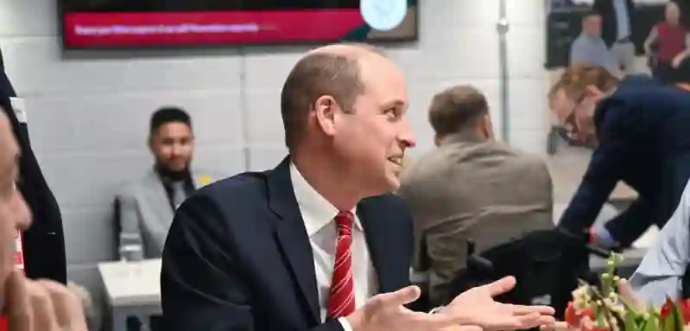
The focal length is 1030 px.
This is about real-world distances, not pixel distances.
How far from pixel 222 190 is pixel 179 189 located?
2783 millimetres

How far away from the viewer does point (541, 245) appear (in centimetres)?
376

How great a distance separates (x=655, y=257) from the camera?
2.42 meters

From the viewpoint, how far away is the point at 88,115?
4547 mm

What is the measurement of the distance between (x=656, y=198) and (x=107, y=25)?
8.03 ft

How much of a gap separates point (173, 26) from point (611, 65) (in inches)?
82.4

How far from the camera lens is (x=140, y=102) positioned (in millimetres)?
4605

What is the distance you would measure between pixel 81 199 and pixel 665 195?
2.50 meters

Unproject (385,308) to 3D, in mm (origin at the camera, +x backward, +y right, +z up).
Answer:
(-1483, 58, -207)

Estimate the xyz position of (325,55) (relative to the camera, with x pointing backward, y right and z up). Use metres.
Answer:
(-1.79, -0.03, 0.19)

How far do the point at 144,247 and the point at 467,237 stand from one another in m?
1.40

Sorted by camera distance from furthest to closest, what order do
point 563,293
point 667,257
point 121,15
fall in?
1. point 121,15
2. point 563,293
3. point 667,257

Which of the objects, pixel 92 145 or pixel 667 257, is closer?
pixel 667 257

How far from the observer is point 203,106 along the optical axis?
4707 mm

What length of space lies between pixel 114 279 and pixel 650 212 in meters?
2.09

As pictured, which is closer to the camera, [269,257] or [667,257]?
[269,257]

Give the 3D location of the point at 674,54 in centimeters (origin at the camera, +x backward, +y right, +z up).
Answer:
(-501, 160, 54)

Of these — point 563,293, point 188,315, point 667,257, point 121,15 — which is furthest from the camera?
point 121,15

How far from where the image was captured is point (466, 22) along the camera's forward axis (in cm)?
497

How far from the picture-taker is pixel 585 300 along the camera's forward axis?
60.1 inches

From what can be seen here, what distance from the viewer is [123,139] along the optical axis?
4.61 meters

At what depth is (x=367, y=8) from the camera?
15.8ft

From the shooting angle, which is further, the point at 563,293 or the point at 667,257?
the point at 563,293
